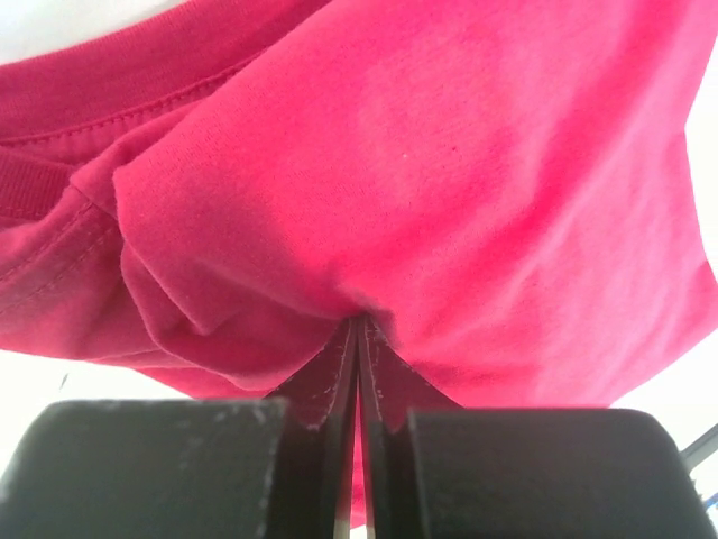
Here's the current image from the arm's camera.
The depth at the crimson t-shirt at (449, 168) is 5 inches.
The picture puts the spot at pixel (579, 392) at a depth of 8 inches.
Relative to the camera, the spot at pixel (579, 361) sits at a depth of 7 inches.
